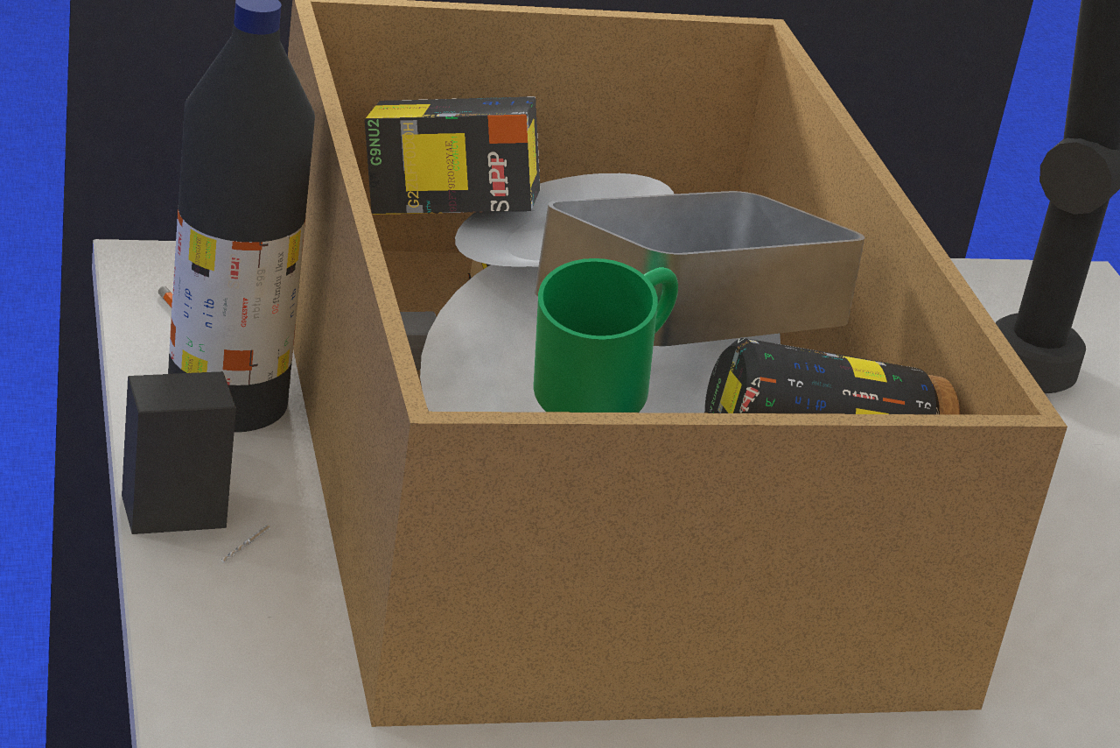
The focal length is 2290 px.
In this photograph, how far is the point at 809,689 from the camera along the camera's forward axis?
1.448 meters

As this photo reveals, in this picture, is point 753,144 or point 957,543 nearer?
point 957,543

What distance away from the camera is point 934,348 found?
1538 millimetres

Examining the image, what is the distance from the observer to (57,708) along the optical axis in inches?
97.06

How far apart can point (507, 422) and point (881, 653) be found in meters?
0.315

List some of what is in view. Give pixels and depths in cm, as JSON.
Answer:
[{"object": "box", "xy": [178, 452], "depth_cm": 149.5}]

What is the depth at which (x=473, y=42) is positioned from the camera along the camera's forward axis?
1.809 metres

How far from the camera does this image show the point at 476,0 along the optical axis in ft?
6.973

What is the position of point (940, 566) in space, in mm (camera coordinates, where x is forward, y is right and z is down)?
(1415, 234, 118)

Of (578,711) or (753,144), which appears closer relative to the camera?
(578,711)

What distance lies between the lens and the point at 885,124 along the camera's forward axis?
2.291 metres

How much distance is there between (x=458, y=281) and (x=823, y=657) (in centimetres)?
55.8

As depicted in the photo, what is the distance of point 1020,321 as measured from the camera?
72.82 inches

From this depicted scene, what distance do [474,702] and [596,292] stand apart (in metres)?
0.269

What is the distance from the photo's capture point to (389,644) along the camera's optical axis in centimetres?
135.8

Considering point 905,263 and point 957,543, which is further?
point 905,263

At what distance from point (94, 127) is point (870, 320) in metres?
0.822

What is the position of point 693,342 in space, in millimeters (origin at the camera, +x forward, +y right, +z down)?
(1514, 88, -21)
